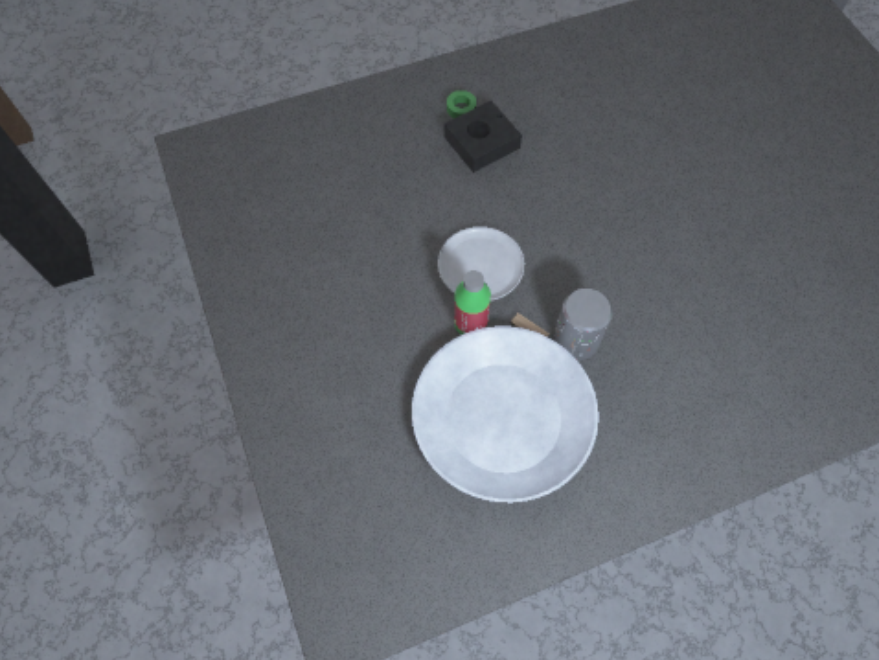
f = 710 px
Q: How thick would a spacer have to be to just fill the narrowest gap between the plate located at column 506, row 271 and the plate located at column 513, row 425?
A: ~0.064 metres.
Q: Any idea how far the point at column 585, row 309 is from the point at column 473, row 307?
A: ~0.165 metres.
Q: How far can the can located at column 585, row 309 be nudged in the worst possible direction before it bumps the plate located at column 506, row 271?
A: ~0.095 metres.
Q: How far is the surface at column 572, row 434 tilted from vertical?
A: ~57 degrees.
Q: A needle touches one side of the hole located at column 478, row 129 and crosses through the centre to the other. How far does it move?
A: ~0.043 metres.
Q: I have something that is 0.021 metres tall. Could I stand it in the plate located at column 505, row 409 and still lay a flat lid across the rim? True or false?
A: True.
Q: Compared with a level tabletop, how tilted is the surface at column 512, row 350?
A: ~33 degrees.
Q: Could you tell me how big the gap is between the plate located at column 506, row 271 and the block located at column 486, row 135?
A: ~0.128 metres.
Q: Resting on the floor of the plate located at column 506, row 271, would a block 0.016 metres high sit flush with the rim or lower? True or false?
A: False.
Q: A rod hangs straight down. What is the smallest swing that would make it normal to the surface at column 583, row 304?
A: ~0 degrees.
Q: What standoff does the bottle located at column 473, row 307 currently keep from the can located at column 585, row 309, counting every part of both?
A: ~0.108 metres.
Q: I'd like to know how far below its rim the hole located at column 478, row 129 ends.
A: ~0.016 metres.
